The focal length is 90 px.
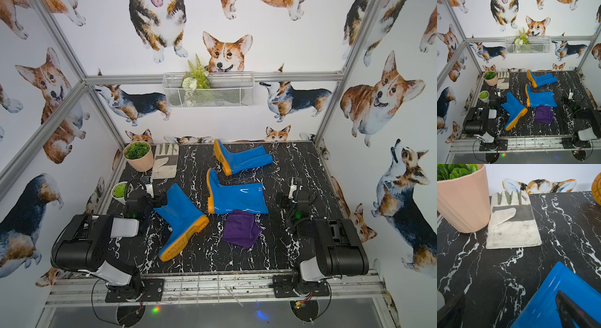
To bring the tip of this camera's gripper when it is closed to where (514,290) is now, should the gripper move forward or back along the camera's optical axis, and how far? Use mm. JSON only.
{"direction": "forward", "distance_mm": 61}

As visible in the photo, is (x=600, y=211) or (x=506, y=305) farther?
(x=600, y=211)

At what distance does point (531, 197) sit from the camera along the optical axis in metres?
0.345

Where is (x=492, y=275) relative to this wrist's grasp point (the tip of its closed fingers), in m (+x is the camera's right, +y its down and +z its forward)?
(-0.043, 0.003, 0.075)

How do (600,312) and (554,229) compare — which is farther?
(554,229)

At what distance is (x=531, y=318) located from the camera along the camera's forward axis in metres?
0.122

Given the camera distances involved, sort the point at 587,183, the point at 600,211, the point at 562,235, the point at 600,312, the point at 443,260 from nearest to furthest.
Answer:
the point at 600,312 → the point at 443,260 → the point at 562,235 → the point at 600,211 → the point at 587,183

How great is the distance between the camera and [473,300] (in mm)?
146

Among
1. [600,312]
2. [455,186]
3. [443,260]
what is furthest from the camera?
[443,260]

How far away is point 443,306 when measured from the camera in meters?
0.068

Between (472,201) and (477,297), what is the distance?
0.171m

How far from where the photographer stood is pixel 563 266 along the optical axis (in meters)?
0.155

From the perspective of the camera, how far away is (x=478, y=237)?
0.737ft

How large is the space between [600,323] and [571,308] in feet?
0.241

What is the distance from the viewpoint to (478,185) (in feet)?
0.556

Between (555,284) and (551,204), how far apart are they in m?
0.258

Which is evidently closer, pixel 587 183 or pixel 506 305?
pixel 506 305

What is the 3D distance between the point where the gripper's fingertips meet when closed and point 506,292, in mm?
65

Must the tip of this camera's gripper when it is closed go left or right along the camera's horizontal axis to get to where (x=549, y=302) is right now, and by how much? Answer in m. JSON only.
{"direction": "right", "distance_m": 0.050}

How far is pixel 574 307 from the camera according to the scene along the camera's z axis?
7.6cm

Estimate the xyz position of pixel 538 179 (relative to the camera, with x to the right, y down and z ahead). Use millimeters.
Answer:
(76, -245, 361)

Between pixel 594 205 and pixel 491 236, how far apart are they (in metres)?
0.338

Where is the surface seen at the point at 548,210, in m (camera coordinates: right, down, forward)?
(0.091, -0.106, 0.296)

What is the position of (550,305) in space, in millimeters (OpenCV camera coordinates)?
(42, 77, 131)

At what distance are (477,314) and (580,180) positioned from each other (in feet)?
1.680

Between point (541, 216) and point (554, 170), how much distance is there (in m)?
0.204

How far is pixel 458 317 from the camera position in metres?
0.080
